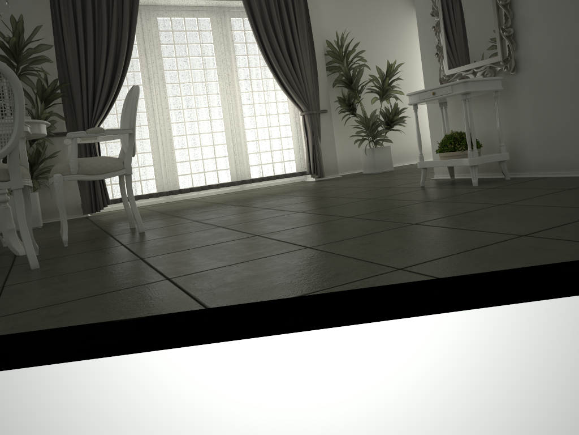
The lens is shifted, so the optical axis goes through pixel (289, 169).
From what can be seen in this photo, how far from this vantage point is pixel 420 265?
1623mm

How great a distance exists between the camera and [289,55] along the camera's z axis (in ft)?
22.2

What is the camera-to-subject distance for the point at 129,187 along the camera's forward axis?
138 inches

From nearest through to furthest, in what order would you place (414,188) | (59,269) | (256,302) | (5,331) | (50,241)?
(5,331) < (256,302) < (59,269) < (50,241) < (414,188)

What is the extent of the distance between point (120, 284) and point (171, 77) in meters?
4.54

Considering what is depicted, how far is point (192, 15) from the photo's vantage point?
6242 millimetres

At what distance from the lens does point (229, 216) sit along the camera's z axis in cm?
384

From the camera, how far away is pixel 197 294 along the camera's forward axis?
63.8 inches

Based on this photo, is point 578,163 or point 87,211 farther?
point 87,211

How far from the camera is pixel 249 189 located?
6844 mm

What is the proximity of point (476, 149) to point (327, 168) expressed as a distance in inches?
137

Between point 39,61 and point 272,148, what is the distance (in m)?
2.95

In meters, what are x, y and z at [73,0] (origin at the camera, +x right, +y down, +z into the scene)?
(-2.40, -1.87, 5.53)

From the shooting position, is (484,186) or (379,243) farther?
(484,186)

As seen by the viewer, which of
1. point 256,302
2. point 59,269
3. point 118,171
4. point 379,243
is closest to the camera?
point 256,302

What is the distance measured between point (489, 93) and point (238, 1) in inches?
148

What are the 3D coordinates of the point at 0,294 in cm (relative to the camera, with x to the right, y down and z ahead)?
(-116, 50, 201)

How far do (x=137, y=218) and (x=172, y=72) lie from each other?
3040 millimetres

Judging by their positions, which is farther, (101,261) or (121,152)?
(121,152)

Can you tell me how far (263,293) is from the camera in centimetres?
153

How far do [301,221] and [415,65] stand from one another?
597cm

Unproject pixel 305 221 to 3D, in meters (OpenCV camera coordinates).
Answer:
(0.09, 0.31, 3.00)

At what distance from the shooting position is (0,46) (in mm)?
4626
